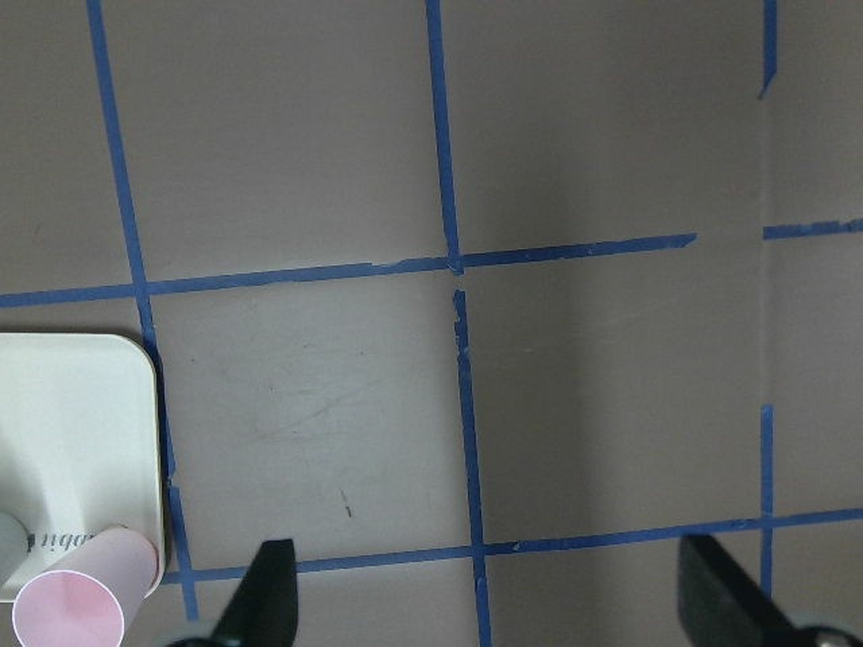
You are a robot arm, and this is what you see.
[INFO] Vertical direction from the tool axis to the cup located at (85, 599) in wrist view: down
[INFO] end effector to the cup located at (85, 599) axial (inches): 10.7
